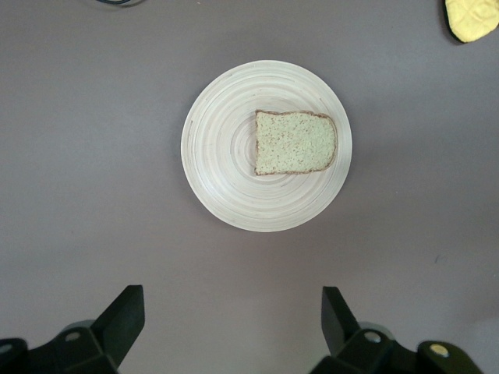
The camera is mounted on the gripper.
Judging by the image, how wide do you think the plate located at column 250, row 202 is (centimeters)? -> Roughly 30.2 centimeters
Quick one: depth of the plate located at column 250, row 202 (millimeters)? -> Roughly 573 millimeters
